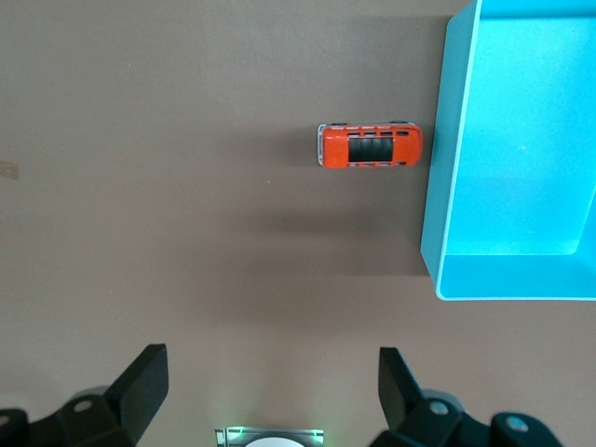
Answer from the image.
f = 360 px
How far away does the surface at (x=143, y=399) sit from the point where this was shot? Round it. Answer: It's about 13 cm away.
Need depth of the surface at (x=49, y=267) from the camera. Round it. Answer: That's 53 cm.
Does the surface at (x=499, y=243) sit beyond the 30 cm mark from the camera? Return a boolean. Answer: True
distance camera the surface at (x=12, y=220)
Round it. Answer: Around 50 cm.
